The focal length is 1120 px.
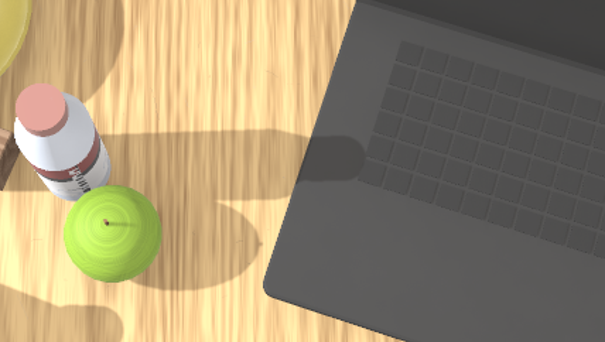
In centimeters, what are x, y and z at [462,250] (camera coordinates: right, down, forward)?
(11.1, 5.5, 78.2)

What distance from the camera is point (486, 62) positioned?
819mm

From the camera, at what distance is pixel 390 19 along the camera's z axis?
825mm

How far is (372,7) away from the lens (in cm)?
82.6

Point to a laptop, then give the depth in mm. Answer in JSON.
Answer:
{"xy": [574, 126], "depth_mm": 808}

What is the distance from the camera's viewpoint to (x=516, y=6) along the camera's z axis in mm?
772

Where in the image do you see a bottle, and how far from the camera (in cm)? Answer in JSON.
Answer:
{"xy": [60, 142], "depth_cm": 68.2}

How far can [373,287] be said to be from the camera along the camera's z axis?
77.2cm

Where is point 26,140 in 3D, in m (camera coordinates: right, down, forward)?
(-0.171, -0.019, 0.685)

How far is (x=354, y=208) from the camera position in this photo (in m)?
0.786

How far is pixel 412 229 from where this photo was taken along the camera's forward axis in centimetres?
78.4

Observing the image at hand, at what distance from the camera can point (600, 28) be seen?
0.767 m
